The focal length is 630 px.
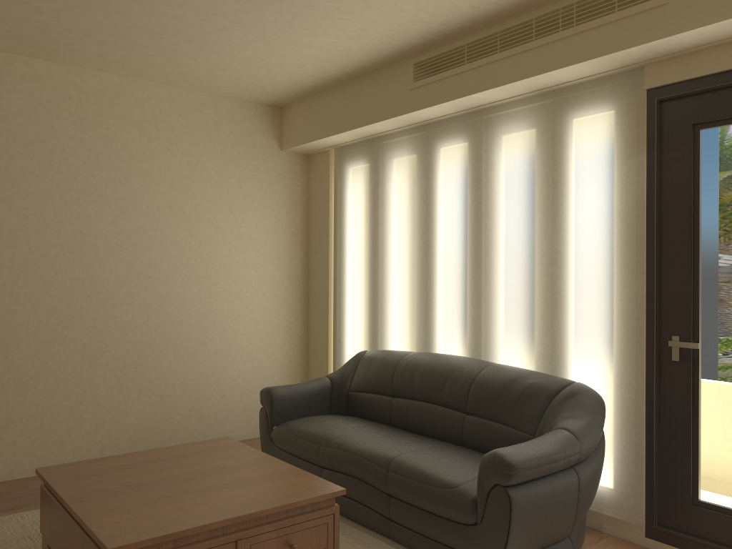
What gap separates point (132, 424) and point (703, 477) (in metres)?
3.97

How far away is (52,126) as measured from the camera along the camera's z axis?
4630 mm

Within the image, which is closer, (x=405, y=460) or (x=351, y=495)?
(x=405, y=460)

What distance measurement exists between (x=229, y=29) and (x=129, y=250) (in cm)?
194

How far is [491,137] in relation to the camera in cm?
424

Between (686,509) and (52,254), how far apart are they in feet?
14.4

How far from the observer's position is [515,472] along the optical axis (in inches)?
112

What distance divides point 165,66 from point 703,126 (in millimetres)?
3615

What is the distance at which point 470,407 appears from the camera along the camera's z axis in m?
3.81

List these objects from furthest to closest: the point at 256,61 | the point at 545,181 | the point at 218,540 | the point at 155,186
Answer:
the point at 155,186 → the point at 256,61 → the point at 545,181 → the point at 218,540

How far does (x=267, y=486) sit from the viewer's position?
290cm

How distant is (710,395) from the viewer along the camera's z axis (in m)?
3.21

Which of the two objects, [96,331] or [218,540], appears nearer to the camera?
[218,540]

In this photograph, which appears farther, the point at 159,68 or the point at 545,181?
the point at 159,68

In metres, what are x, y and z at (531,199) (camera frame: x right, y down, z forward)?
(1.04, -0.47, 3.99)

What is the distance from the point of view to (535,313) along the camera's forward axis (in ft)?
13.0

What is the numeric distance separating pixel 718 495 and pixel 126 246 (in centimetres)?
427

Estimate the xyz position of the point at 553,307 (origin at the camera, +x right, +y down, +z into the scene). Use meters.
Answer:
(1.14, 0.20, 3.85)

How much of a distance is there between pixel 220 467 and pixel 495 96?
9.05ft

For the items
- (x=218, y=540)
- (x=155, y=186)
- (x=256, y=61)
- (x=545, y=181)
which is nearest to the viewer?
(x=218, y=540)

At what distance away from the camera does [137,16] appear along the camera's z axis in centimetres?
380

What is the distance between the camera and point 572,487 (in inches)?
123

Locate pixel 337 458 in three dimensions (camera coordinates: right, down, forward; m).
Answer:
(-0.17, 1.10, 3.80)
